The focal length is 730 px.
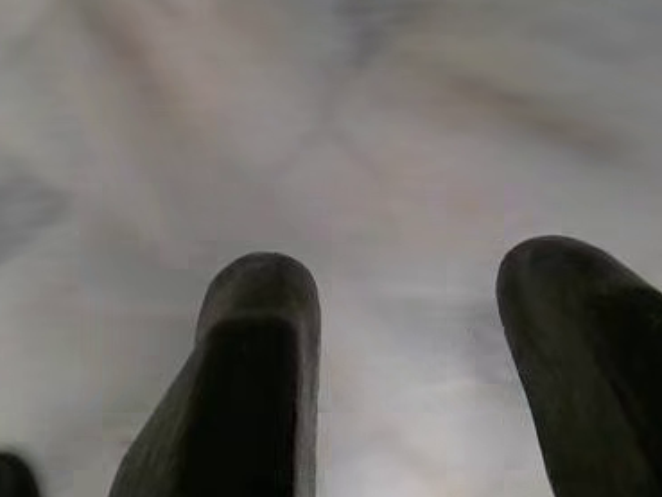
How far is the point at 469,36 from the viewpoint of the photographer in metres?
0.722

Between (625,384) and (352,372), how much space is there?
1.857ft

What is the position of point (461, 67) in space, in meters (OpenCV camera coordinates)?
(0.129, -0.177, 0.714)

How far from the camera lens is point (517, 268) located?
3.89 inches

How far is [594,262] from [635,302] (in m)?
0.012

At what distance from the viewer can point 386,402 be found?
61.5 centimetres

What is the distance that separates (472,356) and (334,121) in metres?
0.250

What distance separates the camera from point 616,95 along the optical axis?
722mm

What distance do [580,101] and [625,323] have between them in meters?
0.701

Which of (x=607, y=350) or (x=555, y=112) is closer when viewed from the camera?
(x=607, y=350)

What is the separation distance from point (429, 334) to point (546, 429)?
0.553m

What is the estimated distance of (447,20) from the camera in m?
0.722

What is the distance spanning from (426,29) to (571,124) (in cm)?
17.1

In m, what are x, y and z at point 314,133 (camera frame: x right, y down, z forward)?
(-0.014, -0.106, 0.679)

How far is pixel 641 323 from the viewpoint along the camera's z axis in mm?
70

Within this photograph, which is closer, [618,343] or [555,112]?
[618,343]

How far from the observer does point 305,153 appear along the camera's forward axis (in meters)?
0.673

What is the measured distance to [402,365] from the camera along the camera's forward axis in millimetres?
624

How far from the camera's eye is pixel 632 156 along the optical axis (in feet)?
2.326

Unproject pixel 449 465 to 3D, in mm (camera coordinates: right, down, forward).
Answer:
(99, 182, 601)
